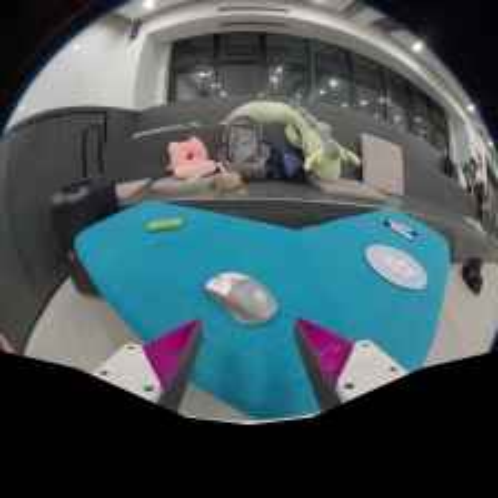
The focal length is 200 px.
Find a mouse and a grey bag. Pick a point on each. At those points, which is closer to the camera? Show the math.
Mouse: pixel (247, 301), depth ~ 27.5 cm
Grey bag: pixel (243, 150), depth ~ 111.1 cm
Comparison: 27.5 < 111.1
Answer: mouse
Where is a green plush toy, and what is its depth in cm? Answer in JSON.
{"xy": [323, 154], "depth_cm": 98.0}
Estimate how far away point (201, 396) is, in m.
0.510
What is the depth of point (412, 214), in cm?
84.5
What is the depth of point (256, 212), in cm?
87.8
